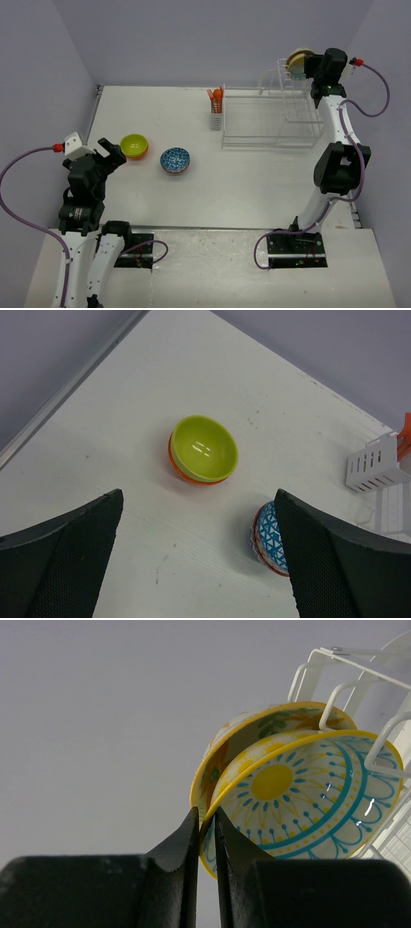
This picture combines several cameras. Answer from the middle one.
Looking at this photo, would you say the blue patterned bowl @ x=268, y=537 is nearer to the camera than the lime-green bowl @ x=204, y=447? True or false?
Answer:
True
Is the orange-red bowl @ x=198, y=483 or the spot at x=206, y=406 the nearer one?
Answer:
orange-red bowl @ x=198, y=483
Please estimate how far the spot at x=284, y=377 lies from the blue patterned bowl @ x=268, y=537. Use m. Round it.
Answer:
0.42
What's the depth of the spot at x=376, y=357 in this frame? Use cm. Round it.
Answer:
58
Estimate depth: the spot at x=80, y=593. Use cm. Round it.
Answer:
11
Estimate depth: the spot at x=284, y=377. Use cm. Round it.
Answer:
61
